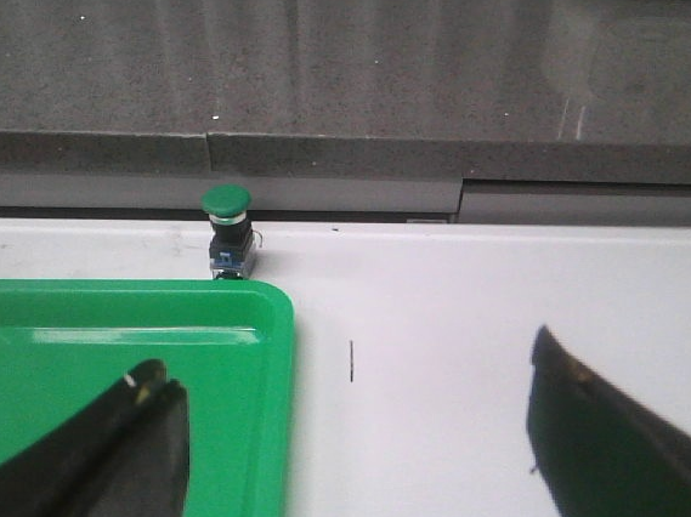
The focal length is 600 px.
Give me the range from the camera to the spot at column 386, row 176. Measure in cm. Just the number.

52.4

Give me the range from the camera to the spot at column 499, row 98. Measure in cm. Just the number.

56.2

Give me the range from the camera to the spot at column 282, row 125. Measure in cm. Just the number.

51.1

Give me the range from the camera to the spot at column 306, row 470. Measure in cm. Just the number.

37.2

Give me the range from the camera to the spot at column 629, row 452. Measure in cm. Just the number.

8.0

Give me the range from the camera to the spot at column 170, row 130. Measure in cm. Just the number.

50.1

